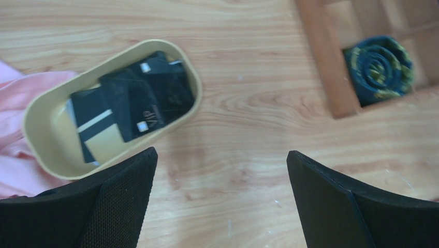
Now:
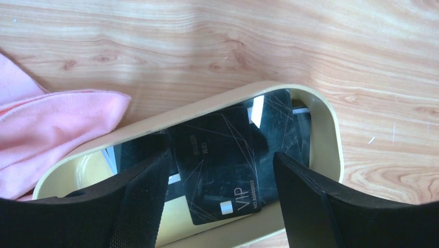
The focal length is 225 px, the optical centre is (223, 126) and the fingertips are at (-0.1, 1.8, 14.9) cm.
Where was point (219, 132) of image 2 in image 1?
[127, 79]
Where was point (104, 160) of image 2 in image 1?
[69, 115]
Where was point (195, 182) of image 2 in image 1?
[119, 112]
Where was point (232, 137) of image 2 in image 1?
[135, 81]
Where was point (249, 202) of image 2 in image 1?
[157, 120]
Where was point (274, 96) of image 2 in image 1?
[155, 55]
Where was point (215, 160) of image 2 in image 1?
[128, 96]
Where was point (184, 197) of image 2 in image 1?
[115, 124]
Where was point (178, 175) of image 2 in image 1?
[110, 110]
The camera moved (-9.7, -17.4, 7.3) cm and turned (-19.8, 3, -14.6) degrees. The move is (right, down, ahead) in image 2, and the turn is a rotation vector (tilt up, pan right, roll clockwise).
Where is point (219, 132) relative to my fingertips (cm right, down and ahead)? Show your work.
Same point in image 1: (127, 79)
Lens distortion: small
With the camera's turn undone = (127, 79) rotated by (19.8, -3, 14.6) degrees = (124, -45)
Disparity in y = -45 − 132 = -177 px
Pixels from centre = -45 − 126 = -171 px
Depth = (focal length × move down − pixels from centre × move ahead) / disparity = (225 × (-17.4) − (-171) × 7.3) / (-177) = (-3915 − (-1248.3)) / (-177) = -2666.7 / (-177) = 15.1 cm
Right of the camera = (x − centre x) × depth / focal length = (219 − 223) × 15.1 / 225 = -0.3 cm
Down from the camera = (y − centre y) × depth / focal length = (132 − 126) × 15.1 / 225 = 0.4 cm
From the fingertips = (right, down, depth) − fingertips = (-0.3, 0.4, 15.1) − (-0.1, 1.8, 14.9) = (-0.2, -1.4, 0.2) cm
Is that point where the fingertips would close? maybe
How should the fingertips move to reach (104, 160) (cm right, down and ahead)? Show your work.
Same point in image 1: (69, 115)
Lens distortion: small
With the camera's turn undone = (69, 115) rotated by (19.8, -3, 14.6) degrees = (51, -18)
Disparity in y = -18 − 160 = -178 px
Pixels from centre = -18 − 126 = -144 px
Depth = (focal length × move down − pixels from centre × move ahead) / disparity = (225 × (-17.4) − (-144) × 7.3) / (-178) = (-3915 − (-1051.2)) / (-178) = -2863.8 / (-178) = 16.1 cm
Right of the camera = (x − centre x) × depth / focal length = (104 − 223) × 16.1 / 225 = -8.5 cm
Down from the camera = (y − centre y) × depth / focal length = (160 − 126) × 16.1 / 225 = 2.4 cm
From the fingertips = (right, down, depth) − fingertips = (-8.5, 2.4, 16.1) − (-0.1, 1.8, 14.9) = (-8.4, 0.6, 1.2) cm
Is that point where the fingertips would close? no
